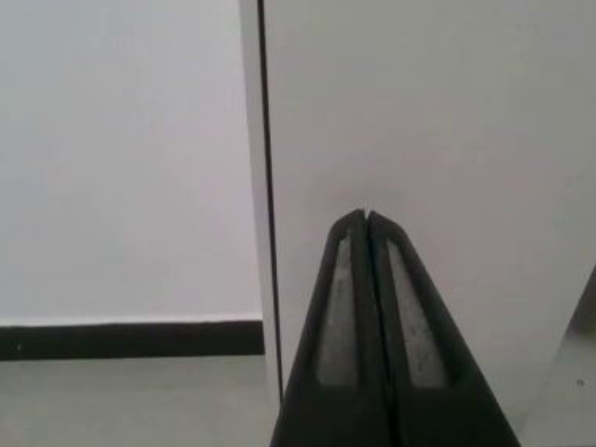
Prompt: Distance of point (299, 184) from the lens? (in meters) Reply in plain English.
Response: The depth of point (299, 184) is 0.309 m.

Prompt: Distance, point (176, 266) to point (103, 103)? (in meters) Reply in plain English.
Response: From point (176, 266) to point (103, 103) it is 0.228 m.

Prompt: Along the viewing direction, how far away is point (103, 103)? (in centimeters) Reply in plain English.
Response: The distance between the lens and point (103, 103) is 57.0 cm.

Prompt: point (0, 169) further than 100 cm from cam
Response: no

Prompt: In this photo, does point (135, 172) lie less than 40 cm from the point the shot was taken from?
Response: no

